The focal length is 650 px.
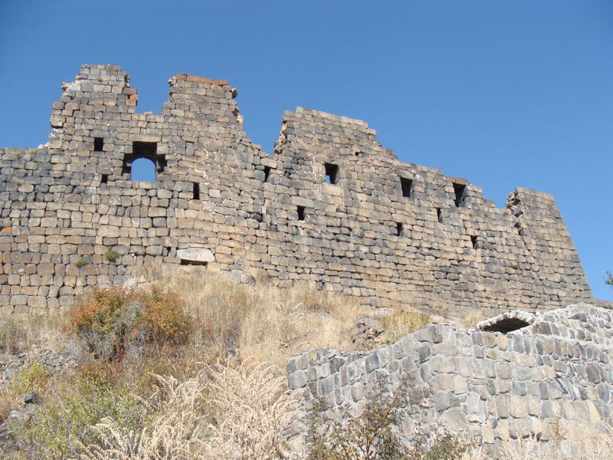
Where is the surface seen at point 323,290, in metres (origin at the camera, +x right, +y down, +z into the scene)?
(0.38, 1.36, 14.45)

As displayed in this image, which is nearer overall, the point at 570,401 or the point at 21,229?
the point at 570,401

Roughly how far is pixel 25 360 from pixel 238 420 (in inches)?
189

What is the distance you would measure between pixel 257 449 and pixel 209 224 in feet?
27.6

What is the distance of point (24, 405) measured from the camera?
8.19 metres

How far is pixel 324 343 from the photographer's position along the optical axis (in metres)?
10.3

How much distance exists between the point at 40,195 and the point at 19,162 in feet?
2.92

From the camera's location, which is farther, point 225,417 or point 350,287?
point 350,287

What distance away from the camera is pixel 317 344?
1027 centimetres

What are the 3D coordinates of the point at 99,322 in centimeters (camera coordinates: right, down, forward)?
(-321, 144, 1011)

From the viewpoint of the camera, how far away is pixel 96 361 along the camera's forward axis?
926 cm

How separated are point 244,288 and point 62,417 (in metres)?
5.92

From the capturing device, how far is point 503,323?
32.8 feet

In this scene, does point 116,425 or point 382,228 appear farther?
point 382,228

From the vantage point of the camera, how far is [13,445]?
283 inches

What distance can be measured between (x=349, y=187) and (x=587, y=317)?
321 inches

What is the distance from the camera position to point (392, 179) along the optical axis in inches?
665

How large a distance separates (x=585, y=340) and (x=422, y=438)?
3.66 metres

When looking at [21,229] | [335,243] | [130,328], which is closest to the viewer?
[130,328]

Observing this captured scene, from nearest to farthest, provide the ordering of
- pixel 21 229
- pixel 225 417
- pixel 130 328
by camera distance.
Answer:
pixel 225 417
pixel 130 328
pixel 21 229

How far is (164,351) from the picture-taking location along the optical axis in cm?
939

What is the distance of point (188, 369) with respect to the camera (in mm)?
8633

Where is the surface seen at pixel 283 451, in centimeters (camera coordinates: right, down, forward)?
(-24, 227, 667)
